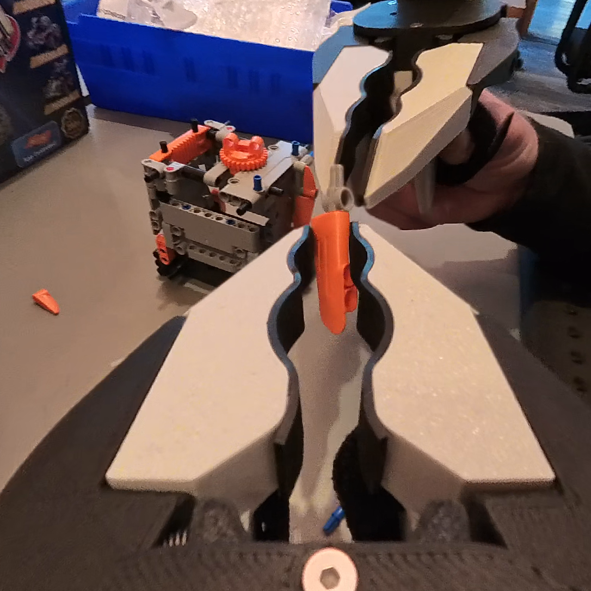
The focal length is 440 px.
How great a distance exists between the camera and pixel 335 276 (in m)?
0.136

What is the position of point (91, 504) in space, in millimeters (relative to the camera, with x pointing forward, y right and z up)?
(65, -28, -28)

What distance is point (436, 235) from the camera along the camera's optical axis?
389 mm

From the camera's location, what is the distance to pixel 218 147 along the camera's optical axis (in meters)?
0.315

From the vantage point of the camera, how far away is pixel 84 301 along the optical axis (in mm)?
323

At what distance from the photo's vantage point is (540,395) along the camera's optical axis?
0.241 ft

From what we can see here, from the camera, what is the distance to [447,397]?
75 mm

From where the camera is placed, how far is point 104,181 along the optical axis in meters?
0.426

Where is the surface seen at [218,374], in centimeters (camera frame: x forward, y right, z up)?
(8.3, -1.4, -1.4)

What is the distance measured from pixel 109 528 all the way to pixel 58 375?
0.250 m

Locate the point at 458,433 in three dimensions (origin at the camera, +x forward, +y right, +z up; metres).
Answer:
(0.069, 0.026, -0.022)

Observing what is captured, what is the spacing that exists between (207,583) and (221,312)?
5.5 cm

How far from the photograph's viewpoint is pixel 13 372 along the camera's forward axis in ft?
0.924

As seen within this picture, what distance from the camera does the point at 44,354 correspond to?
0.291m
